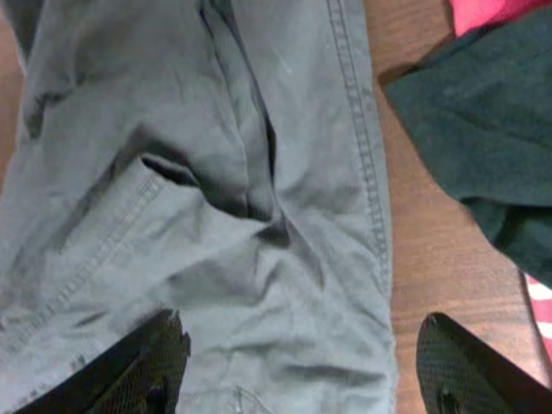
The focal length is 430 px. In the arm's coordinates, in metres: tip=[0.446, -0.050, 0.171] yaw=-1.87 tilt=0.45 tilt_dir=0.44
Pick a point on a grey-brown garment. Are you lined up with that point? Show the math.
Grey-brown garment: pixel (195, 199)
Where the gripper would land: (386, 212)
Gap right in the image ≈ -0.112 m
Gap up in the image ≈ 0.005 m
Image right, in the arm's axes = (cos(yaw), sin(yaw)) = (cos(-1.87), sin(-1.87)) = (-0.295, -0.956)
Image up, in the arm's axes = (-sin(yaw), cos(yaw)) = (0.956, -0.295)
Move = gap right × image right + gap up × image up = -0.112 × (-0.295, -0.956) + 0.005 × (0.956, -0.295) = (0.038, 0.106) m
New position = tip + move = (0.446, -0.050) + (0.038, 0.106) = (0.484, 0.056) m
Length of the move = √(0.038² + 0.106²) = 0.113 m
Lined up (within 0.02 m)? 0.113 ≥ 0.02, so no
